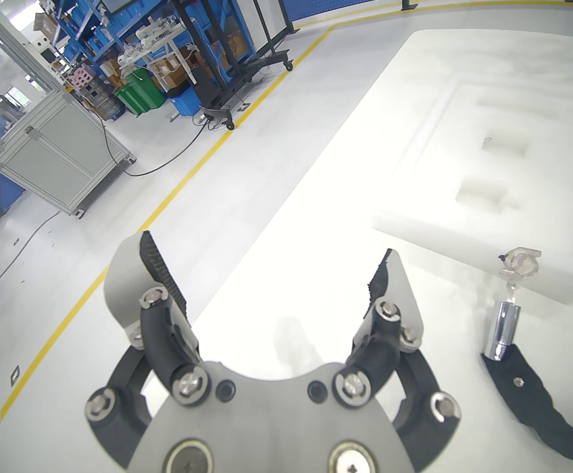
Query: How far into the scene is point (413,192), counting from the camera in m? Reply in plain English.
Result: Its depth is about 0.25 m.
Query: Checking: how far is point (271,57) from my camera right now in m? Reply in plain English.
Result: 2.14 m or so.
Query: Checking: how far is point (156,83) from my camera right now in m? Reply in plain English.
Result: I'd estimate 3.40 m.
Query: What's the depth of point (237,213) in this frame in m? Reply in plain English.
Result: It's about 1.32 m away.
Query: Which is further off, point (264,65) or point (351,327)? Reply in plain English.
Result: Point (264,65), I'd say.
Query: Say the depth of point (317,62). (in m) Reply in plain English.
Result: It's roughly 2.04 m from the lens.
